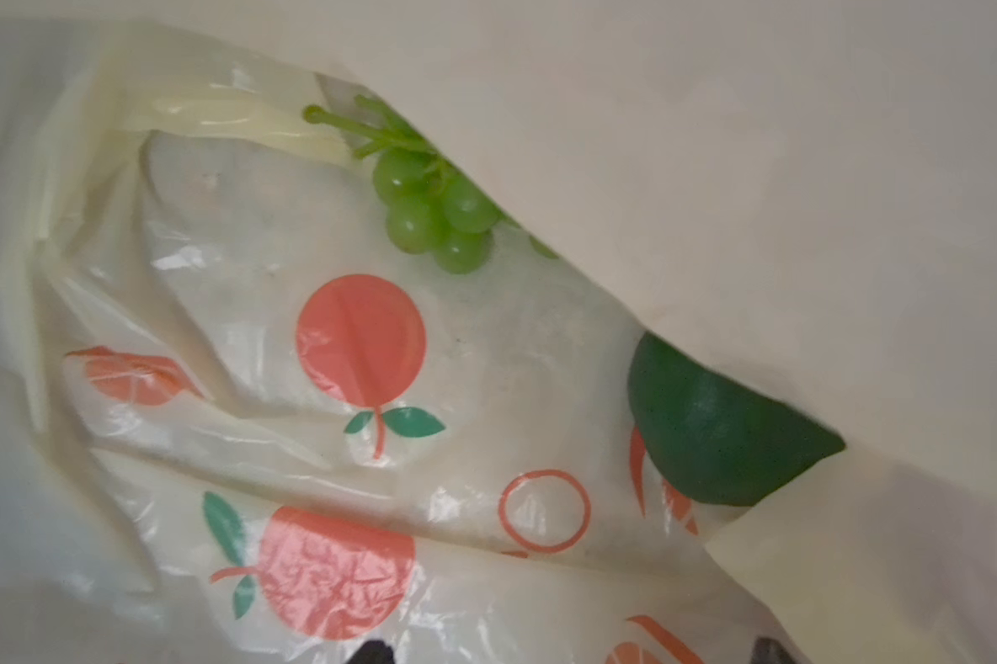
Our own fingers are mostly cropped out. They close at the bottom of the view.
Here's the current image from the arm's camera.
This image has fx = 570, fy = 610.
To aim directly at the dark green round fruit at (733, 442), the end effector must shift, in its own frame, down.
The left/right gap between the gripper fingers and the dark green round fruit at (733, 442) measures 0.053m right.
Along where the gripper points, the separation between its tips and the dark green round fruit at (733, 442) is 0.087m.
